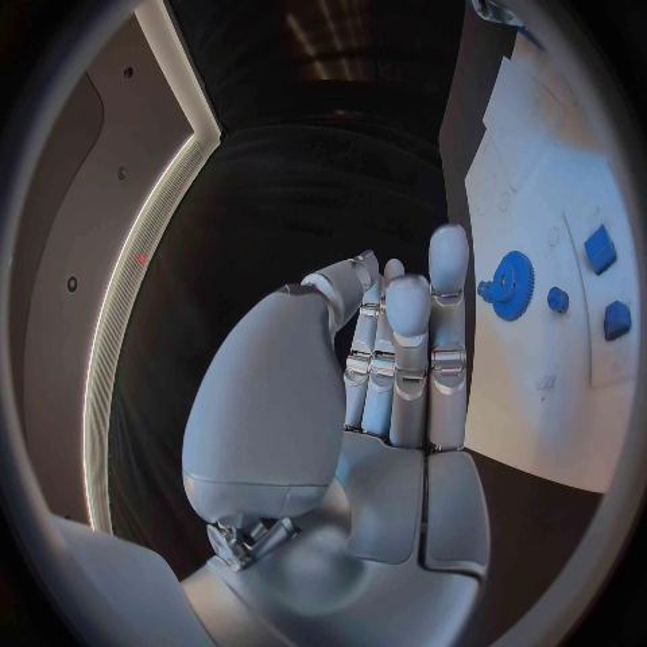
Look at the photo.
Please estimate how far the point at column 480, row 260 lies from the point at column 317, row 252. [cm] No need to be exact.
Answer:
56 centimetres
Please estimate how far the point at column 239, row 267 lies from the point at column 343, row 135. [cm] No need to be exact.
Answer:
84 centimetres
Please estimate how far the point at column 228, row 155 lies from the point at column 258, row 189. [cm] No need to be exact.
Answer:
52 centimetres
